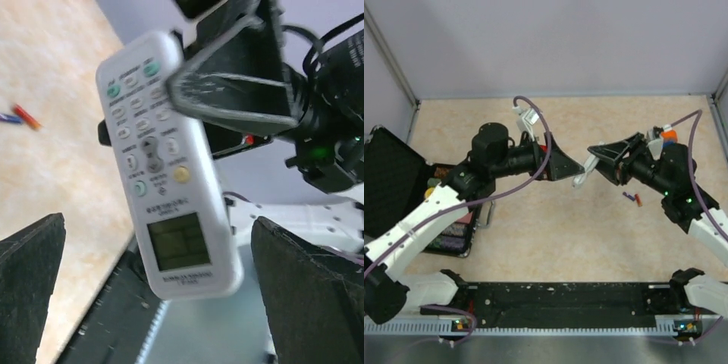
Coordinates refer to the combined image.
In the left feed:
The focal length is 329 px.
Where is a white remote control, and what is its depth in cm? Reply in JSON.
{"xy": [169, 160], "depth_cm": 15.8}
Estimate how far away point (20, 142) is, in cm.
44.5
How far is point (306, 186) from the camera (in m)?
0.798
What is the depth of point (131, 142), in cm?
16.7
